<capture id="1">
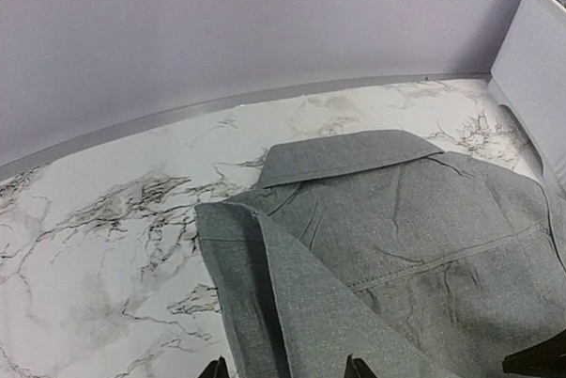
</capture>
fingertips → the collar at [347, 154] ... 18.8 centimetres
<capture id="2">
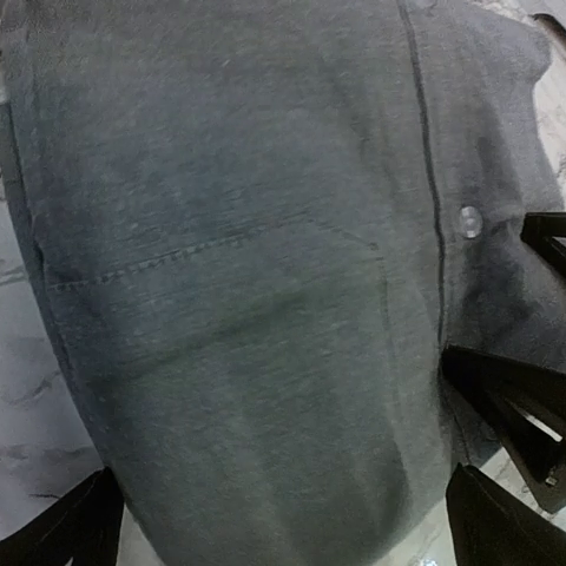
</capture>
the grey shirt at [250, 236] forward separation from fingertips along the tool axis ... 3.9 centimetres
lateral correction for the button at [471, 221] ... right
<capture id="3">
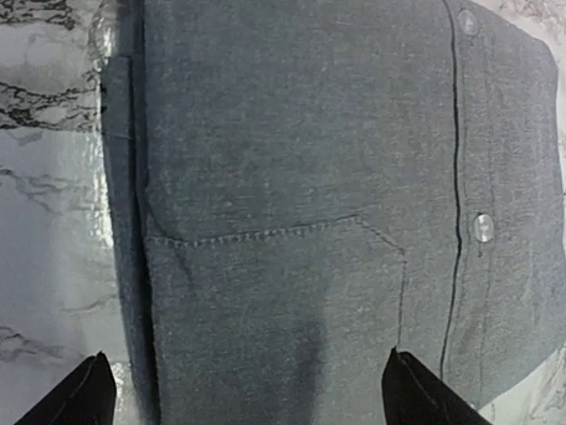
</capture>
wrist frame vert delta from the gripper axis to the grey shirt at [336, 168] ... 3.3 centimetres up
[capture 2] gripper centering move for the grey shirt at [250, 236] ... 0.9 centimetres to the left / 5.6 centimetres up
